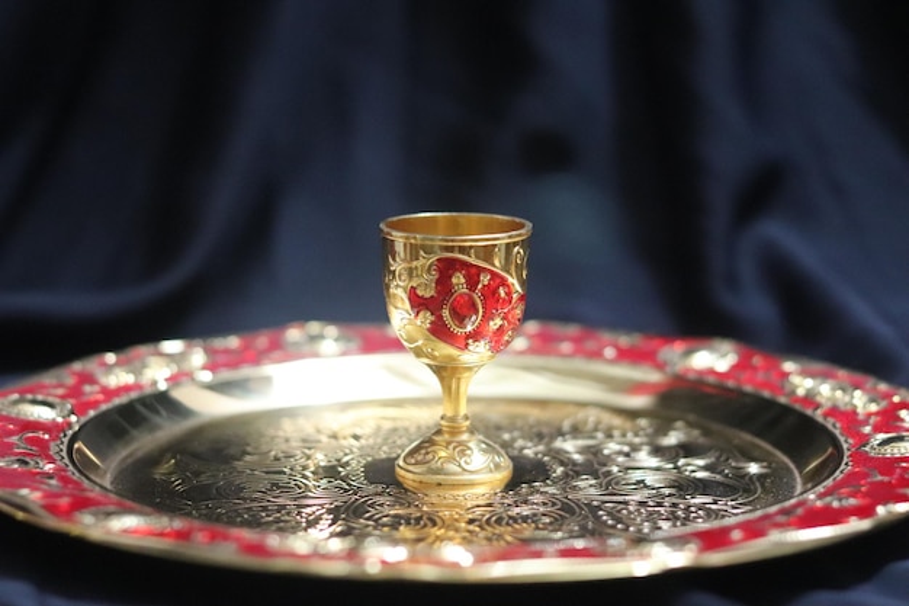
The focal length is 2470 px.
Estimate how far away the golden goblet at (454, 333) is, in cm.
66.5
